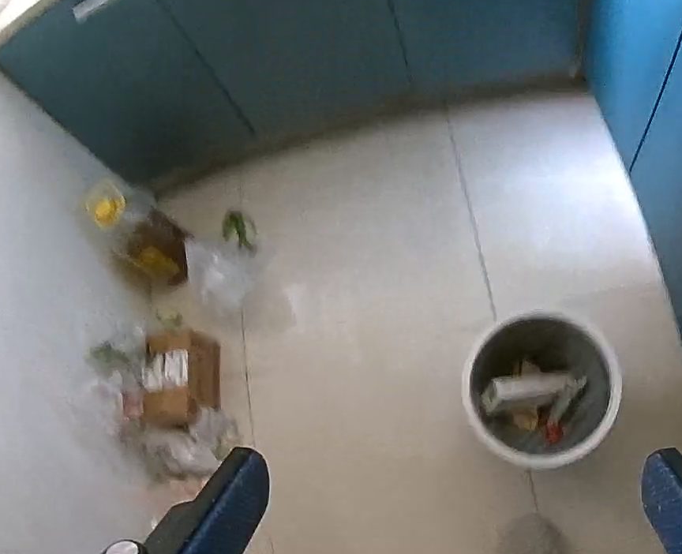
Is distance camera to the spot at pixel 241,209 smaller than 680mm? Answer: no
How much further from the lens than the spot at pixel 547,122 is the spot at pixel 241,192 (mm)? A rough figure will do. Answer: I'd say 221mm.
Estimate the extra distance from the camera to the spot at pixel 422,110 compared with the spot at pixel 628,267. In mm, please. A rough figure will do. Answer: About 307mm further away.
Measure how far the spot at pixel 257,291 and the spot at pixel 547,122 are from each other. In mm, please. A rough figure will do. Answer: Just about 836mm.
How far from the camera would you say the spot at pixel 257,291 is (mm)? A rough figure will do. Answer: Its depth is about 1175mm.
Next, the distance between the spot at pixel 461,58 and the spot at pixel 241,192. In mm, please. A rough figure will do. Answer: My estimate is 676mm.
